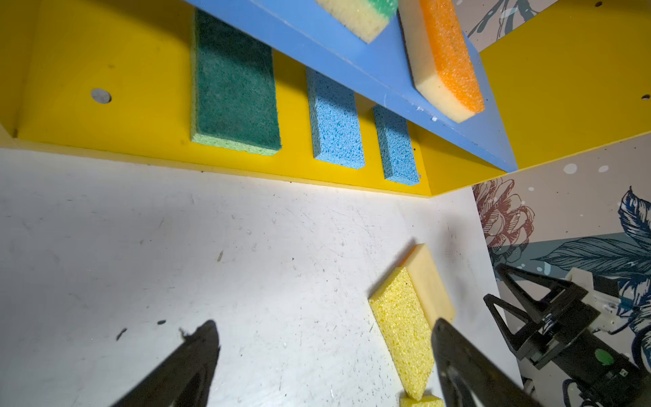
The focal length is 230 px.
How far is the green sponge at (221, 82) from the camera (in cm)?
20.5
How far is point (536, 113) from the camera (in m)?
0.328
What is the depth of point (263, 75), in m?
0.217
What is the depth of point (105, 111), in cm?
14.9
